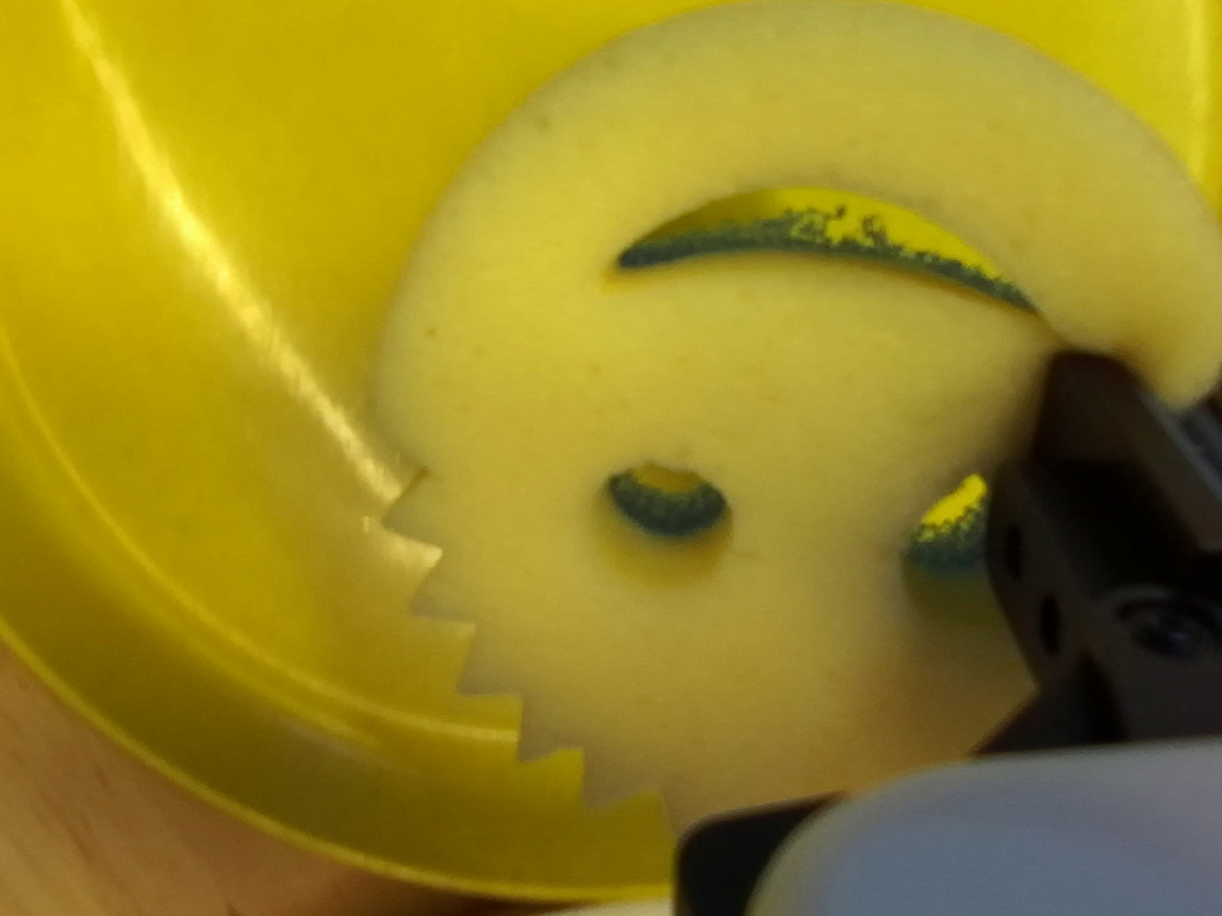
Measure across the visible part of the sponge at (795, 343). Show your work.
Real span ≈ 9.7 cm
Endpoints: (551, 746), (987, 28)
Apparent span = √((987 - 551)² + (746 - 28)²) = 840 px
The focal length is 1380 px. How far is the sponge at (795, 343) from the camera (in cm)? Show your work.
Distance from the camera = focal length · real span / apparent span = 1380 · 9.7 / 840 = 15.9 cm
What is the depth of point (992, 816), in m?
0.075
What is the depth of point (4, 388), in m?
0.243
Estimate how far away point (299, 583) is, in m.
0.255
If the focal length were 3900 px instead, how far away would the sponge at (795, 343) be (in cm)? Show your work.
Distance from the camera = focal length · real span / apparent span = 3900 · 9.7 / 840 = 45.0 cm
